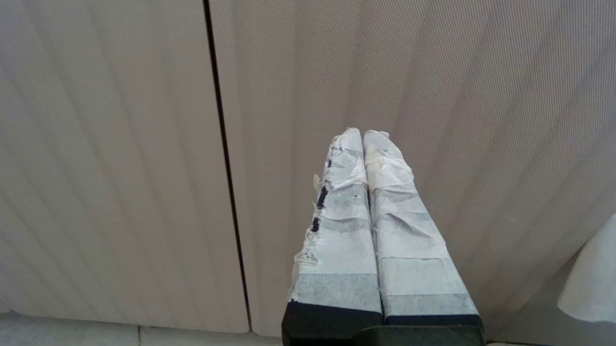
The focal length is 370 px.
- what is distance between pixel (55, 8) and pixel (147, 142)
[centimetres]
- around 13.5 centimetres
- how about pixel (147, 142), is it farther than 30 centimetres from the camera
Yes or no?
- yes
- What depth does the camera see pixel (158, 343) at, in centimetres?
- around 74.4 centimetres
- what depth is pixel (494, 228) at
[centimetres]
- around 43.0 centimetres
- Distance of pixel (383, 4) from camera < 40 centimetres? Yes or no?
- yes
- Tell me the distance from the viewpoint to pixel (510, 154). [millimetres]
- around 348 millimetres
